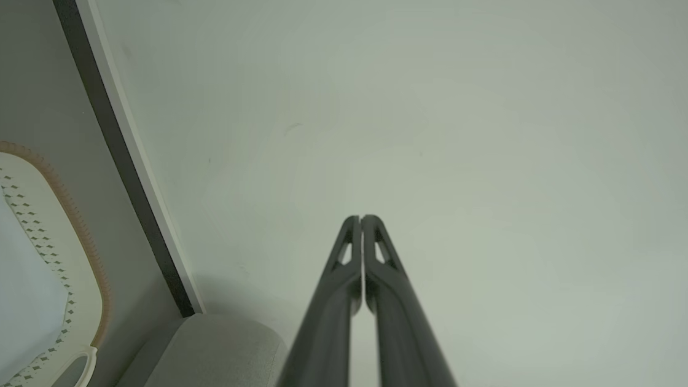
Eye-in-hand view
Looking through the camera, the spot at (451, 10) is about 460 mm away.
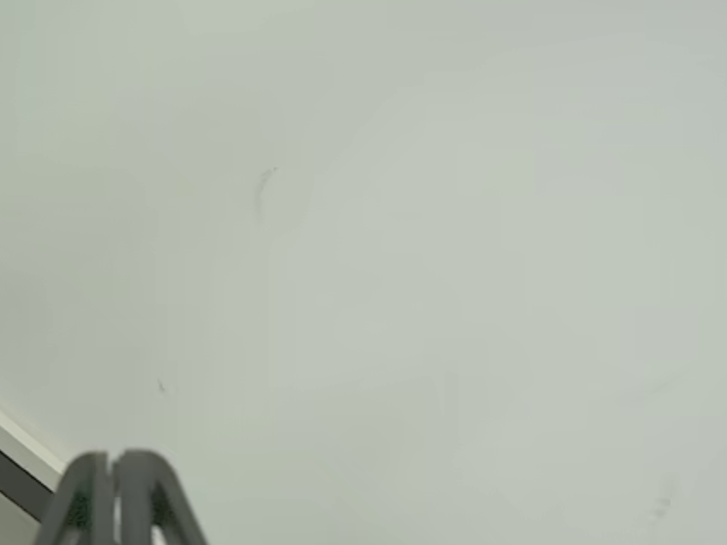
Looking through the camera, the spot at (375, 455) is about 730 mm away.
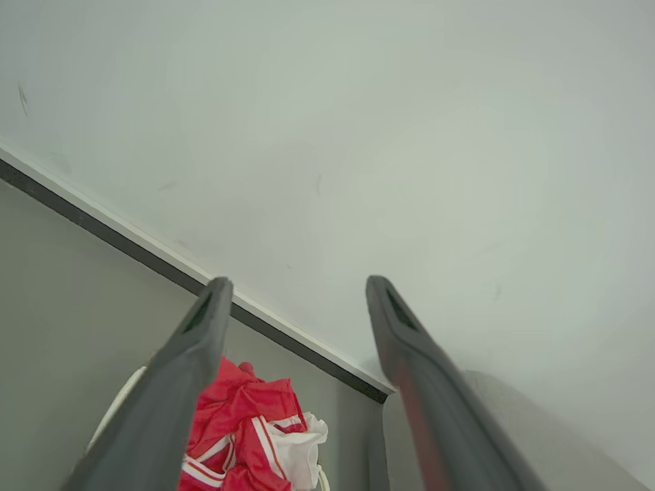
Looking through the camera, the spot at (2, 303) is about 440 mm away.
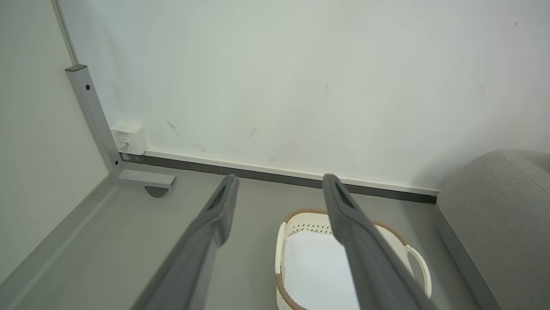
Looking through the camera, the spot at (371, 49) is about 526 mm away.
